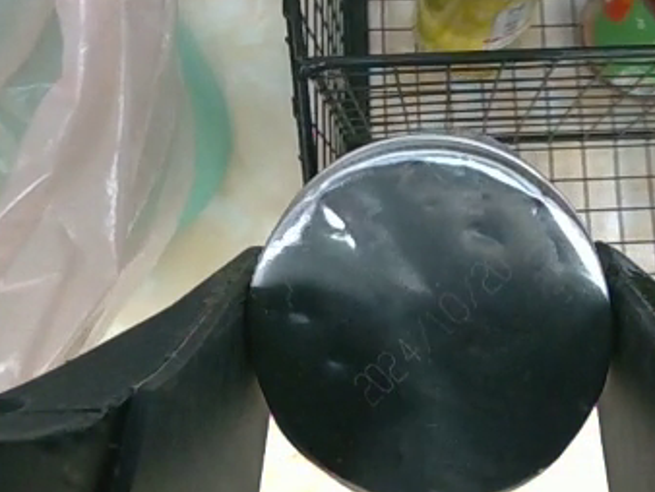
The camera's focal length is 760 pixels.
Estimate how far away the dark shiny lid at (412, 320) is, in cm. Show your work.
Real size ≈ 5.5 cm
Opposite edges: (250, 320), (609, 320)
Size in the image = 609 − 250 = 359 px
Depth = focal length × real size / size in the image = 760 × 5.5 / 359 = 11.6 cm
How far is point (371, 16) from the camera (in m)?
0.337
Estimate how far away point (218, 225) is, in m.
0.333
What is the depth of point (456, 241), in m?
0.112
